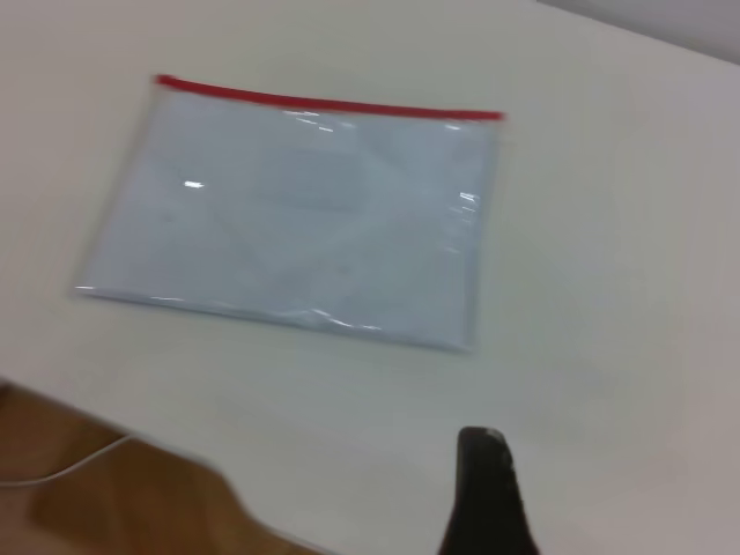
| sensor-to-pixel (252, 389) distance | 52.1 cm. |
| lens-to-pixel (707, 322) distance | 56.7 cm. |
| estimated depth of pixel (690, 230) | 60.8 cm. |
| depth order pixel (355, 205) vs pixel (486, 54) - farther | Pixel (486, 54). |
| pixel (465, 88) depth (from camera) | 67.5 cm. |
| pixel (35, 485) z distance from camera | 114.1 cm. |
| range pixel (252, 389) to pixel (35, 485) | 80.2 cm. |
